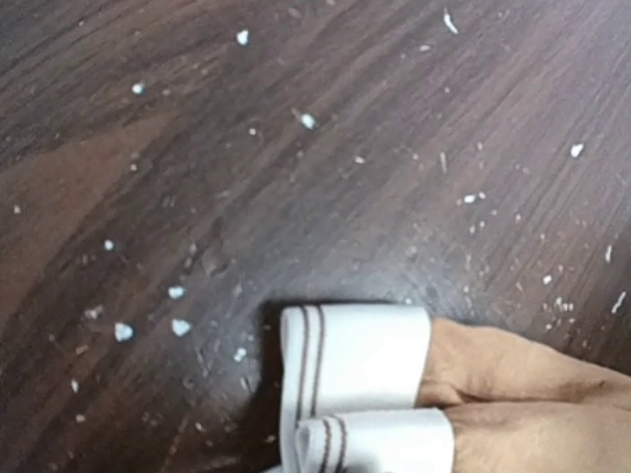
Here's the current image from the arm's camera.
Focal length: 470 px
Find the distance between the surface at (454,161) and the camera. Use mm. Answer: 126 mm.
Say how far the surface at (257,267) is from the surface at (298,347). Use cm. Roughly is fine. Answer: 2 cm.
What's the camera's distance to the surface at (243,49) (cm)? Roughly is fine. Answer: 10 cm.
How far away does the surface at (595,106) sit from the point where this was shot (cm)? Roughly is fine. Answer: 16 cm.
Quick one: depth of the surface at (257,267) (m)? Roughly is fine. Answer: 0.10 m.
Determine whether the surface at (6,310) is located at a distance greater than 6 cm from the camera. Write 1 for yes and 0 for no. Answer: 1
